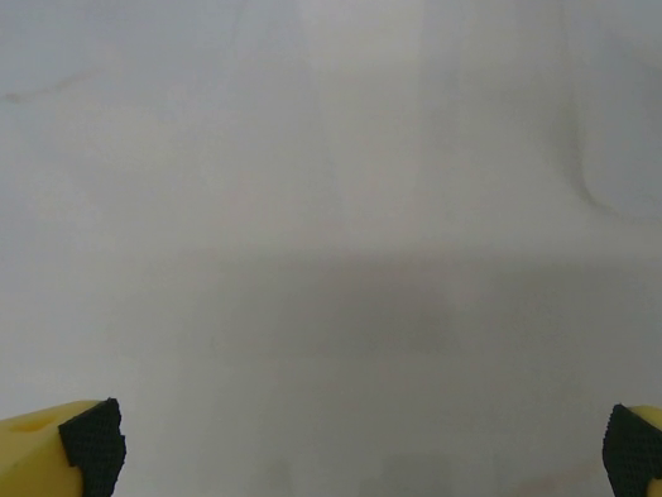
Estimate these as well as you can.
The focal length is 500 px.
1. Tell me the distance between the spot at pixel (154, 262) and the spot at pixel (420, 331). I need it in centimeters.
10.1 cm
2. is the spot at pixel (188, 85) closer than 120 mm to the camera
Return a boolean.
false
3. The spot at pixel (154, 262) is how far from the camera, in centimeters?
18.8 cm
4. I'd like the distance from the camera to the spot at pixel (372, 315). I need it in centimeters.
16.8 cm
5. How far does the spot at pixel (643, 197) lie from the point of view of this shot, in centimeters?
17.3 cm
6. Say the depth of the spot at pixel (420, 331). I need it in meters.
0.163 m
